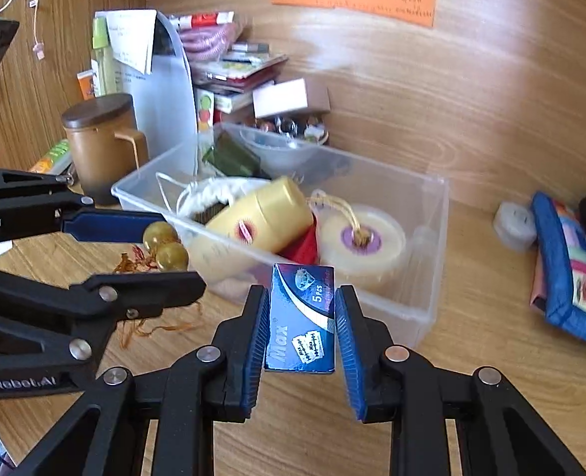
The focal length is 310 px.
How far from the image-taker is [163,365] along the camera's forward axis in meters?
0.196

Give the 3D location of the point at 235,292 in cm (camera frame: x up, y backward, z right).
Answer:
(-4.2, -23.0, -4.3)

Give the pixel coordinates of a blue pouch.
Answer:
[574, 277]

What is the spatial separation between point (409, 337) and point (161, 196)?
241mm

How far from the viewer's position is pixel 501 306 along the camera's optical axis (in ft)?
0.808

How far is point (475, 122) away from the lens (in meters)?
0.303

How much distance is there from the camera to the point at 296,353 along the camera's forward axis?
0.366 ft

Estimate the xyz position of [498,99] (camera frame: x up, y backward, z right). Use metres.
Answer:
(0.156, -0.273, 0.238)

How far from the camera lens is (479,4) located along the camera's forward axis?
0.708 ft

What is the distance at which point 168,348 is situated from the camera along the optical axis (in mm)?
206

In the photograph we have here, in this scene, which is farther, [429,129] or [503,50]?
[429,129]

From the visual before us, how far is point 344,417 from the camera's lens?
7.01 inches

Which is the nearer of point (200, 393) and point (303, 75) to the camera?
point (200, 393)

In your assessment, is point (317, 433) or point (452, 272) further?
point (452, 272)

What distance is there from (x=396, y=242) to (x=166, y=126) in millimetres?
320

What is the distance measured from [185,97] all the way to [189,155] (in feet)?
0.272

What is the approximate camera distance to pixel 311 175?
1.044ft

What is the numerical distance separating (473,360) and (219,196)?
24.8cm

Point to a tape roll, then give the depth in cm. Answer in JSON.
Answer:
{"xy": [365, 240], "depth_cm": 20.6}

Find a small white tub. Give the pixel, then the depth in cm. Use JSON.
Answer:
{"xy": [513, 223], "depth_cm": 30.2}

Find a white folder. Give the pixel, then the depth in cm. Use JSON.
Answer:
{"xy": [163, 88], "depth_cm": 32.6}
